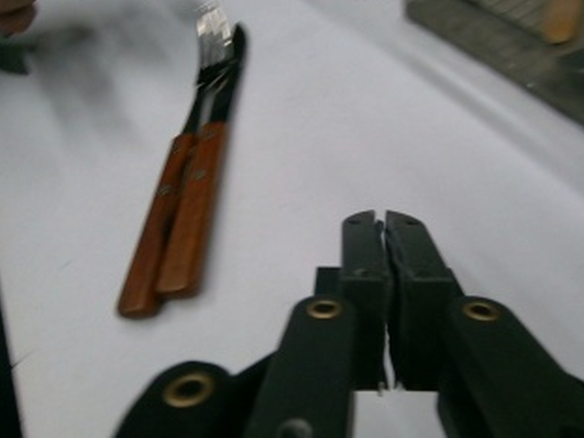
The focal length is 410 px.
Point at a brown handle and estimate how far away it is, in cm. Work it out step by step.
Location: (186, 251)
Edge pixels: (179, 206), (212, 215)
Apparent span = sqrt((212 - 179)**2 + (215 - 206)**2) = 34 px
True span ~ 1.5 cm
Depth = focal length * true span / apparent span = 410 * 1.5 / 34 = 18.1 cm
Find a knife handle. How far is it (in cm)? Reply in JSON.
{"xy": [139, 302], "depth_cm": 16.2}
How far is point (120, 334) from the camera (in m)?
0.168
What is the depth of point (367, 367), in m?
0.075
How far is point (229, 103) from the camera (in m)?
0.230
